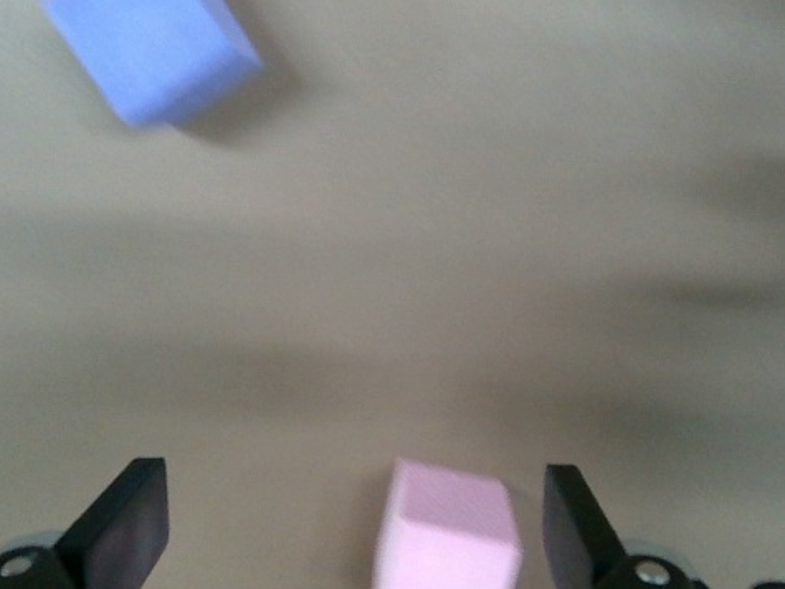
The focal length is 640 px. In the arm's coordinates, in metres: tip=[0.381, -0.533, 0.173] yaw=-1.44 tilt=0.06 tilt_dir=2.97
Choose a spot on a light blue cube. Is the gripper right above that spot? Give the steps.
Light blue cube: pixel (139, 14)
Where the gripper would land: (384, 320)
Gap right in the image ≈ -0.094 m
Gap up in the image ≈ 0.146 m
Image right, in the arm's axes = (cos(yaw), sin(yaw)) = (cos(-1.44), sin(-1.44)) = (0.130, -0.991)
Image up, in the arm's axes = (-sin(yaw), cos(yaw)) = (0.991, 0.130)
Move = gap right × image right + gap up × image up = -0.094 × (0.130, -0.991) + 0.146 × (0.991, 0.130) = (0.132, 0.112) m
Target = tip + move = (0.381, -0.533) + (0.132, 0.112) = (0.513, -0.421) m
Distance to move = √(0.132² + 0.112²) = 0.173 m
Lined up (within 0.02 m)? 0.173 ≥ 0.02, so no
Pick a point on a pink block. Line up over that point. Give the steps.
Pink block: pixel (448, 545)
Where the gripper would land: (384, 320)
Gap right in the image ≈ 0.030 m
Gap up in the image ≈ -0.091 m
Image right, in the arm's axes = (cos(yaw), sin(yaw)) = (cos(-1.44), sin(-1.44)) = (0.130, -0.991)
Image up, in the arm's axes = (-sin(yaw), cos(yaw)) = (0.991, 0.130)
Move = gap right × image right + gap up × image up = 0.030 × (0.130, -0.991) + (-0.091) × (0.991, 0.130) = (-0.086, -0.042) m
Target = tip + move = (0.381, -0.533) + (-0.086, -0.042) = (0.295, -0.575) m
Distance to move = √((-0.086)² + (-0.042)²) = 0.096 m
Lined up to begin with (within 0.02 m)? 0.096 ≥ 0.02, so no
